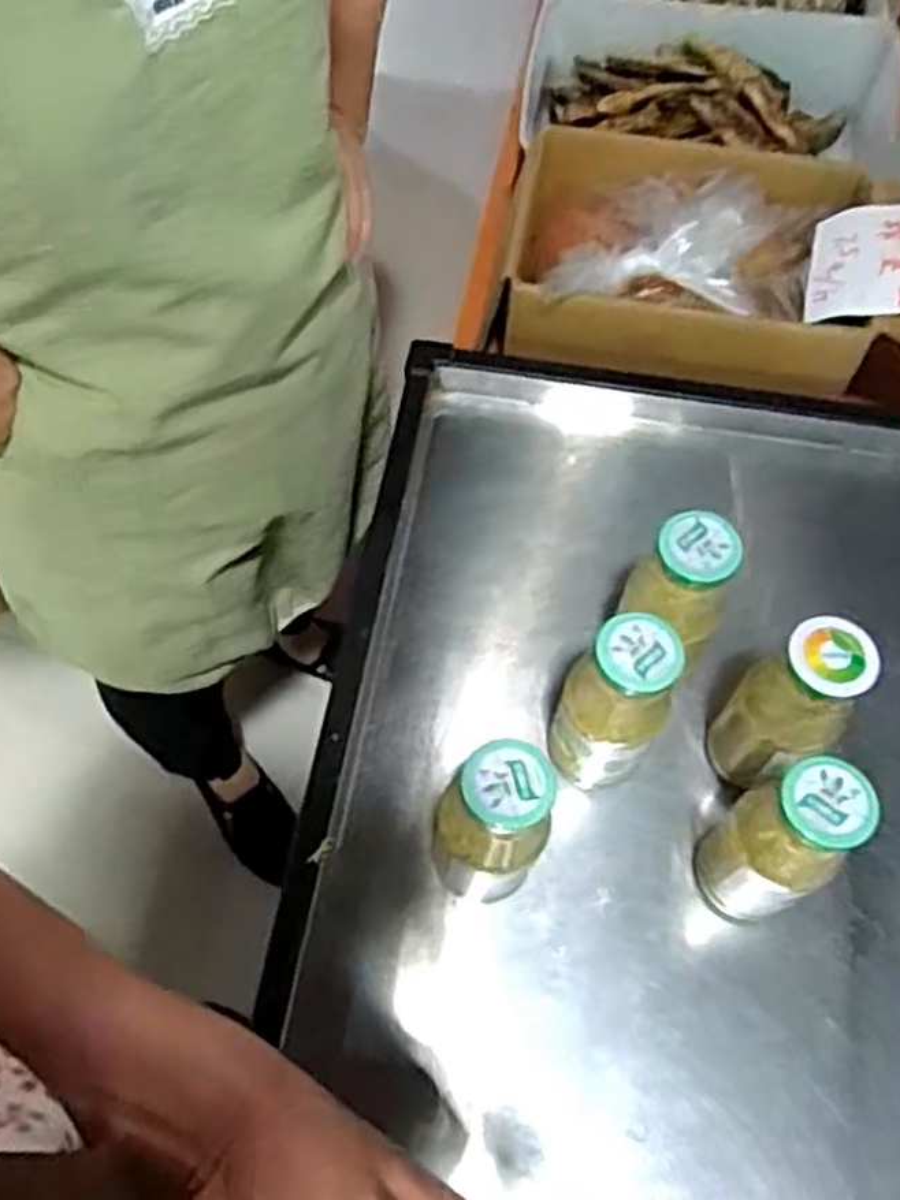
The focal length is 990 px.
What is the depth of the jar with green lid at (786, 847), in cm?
58.4
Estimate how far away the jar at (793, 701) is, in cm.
63.2
